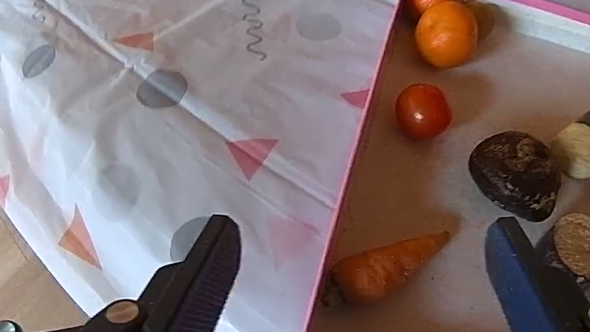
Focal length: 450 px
The tomato at [423, 110] is approximately 3cm in width.
The range from the camera to the carrot is 16cm.
The direct distance between the tomato at [423, 110] and the carrot at [363, 278] works out to 9cm.
